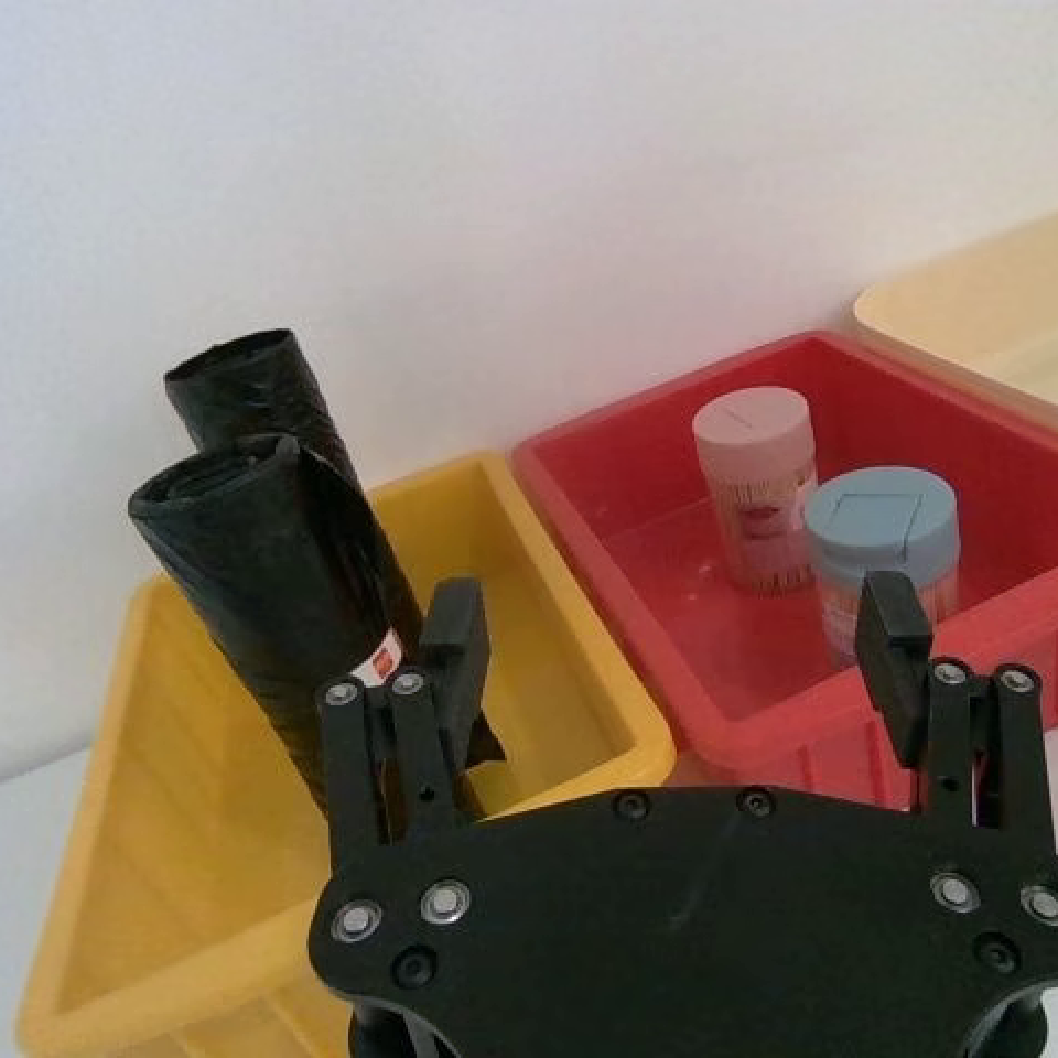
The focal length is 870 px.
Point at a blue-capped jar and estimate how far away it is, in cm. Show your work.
Location: (878, 516)
Endpoints: (817, 573), (960, 544)
Size in pixels = √((960 - 817)² + (573 - 544)²) = 146 px
Physical size ≈ 4.7 cm
Distance from the camera = focal length × physical size / size in pixels = 870 × 4.7 / 146 = 28.0 cm
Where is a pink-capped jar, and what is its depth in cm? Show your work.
Location: (757, 446)
Endpoints: (744, 388), (784, 589)
Size in pixels = √((784 - 744)² + (589 - 388)²) = 205 px
Physical size ≈ 9.3 cm
Distance from the camera = focal length × physical size / size in pixels = 870 × 9.3 / 205 = 39.5 cm
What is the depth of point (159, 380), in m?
0.370
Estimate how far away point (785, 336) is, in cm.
47.5
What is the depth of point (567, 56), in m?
0.374
